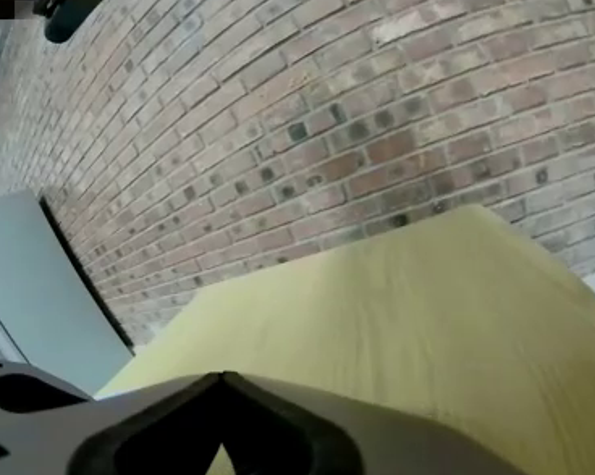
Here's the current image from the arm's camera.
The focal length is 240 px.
**Is the surface at (68, 68) nearer the camera than the surface at (275, 351) is?
(1) No (2) Yes**
1

**Is the surface at (78, 364) nearer the camera than the surface at (225, 99) is?
(1) No (2) Yes**
1

**Is the surface at (325, 356) nearer the camera than the surface at (317, 257) is?
(1) Yes (2) No**
1

**The surface at (261, 36) is how far from the camera?
(1) 51.1 cm (2) 107.7 cm**
1

**How far is the surface at (78, 364) located from the surface at (275, 351)?
(1) 134.3 cm (2) 89.8 cm**
1

**Find the distance between the surface at (261, 36) and the surface at (225, 99).
(1) 77.2 cm (2) 37.8 cm (3) 18.5 cm (4) 157.6 cm**
3

